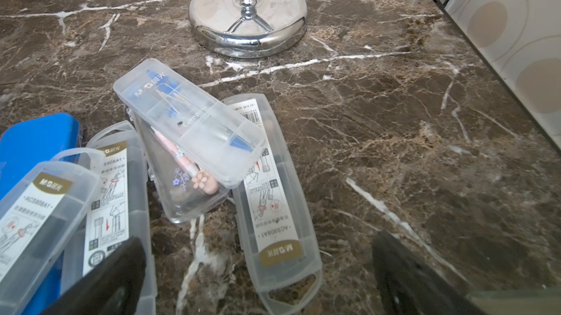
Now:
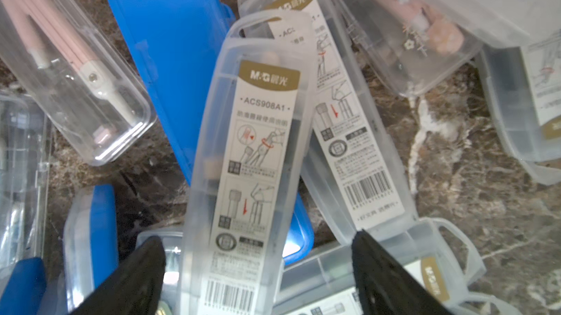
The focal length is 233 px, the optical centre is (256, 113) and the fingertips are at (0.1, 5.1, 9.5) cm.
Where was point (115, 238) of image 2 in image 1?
out of view
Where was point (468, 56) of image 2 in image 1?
[221, 196]
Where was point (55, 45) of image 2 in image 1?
out of view
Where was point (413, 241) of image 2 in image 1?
out of view
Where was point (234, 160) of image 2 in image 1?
out of view
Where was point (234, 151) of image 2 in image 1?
out of view
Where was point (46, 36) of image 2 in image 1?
out of view
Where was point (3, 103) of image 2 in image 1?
out of view
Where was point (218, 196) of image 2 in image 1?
out of view
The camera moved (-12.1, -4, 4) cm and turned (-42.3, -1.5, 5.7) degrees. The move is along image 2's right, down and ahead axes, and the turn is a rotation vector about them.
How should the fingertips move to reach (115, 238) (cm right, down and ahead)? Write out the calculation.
Match in image 1: out of view, so can't triangulate
Depth ~ 10.4 cm
Right of the camera ~ -6.4 cm
Down from the camera ~ 5.2 cm
From the fingertips = (right, down, depth) - fingertips = (-6.4, 5.2, 10.4) - (0.1, 5.1, 9.5) = (-6.5, 0.1, 0.9) cm
Between the fingers? no
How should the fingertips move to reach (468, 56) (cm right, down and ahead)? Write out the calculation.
Match in image 1: (221, 196)
Lens distortion: small
With the camera's turn undone = (221, 196) rotated by (42.3, 1.5, -5.7) degrees = (226, 19)
Parallax in x = 226 - 468 = -242 px
Pixels from centre = 226 - 256 = -30 px
Depth = (focal length * move right - pixels from centre * move ahead) / parallax = (233 * (-12.1) - (-30) * 4) / (-242) = (-2819.3 - (-120)) / (-242) = -2699.3 / (-242) = 11.2 cm
Right of the camera = (x - centre x) * depth / focal length = (468 - 256) * 11.2 / 233 = 10.2 cm
Down from the camera = (y - centre y) * depth / focal length = (56 - 113) * 11.2 / 233 = -2.7 cm
From the fingertips = (right, down, depth) - fingertips = (10.2, -2.7, 11.2) - (0.1, 5.1, 9.5) = (10.1, -7.8, 1.7) cm
Between the fingers? no
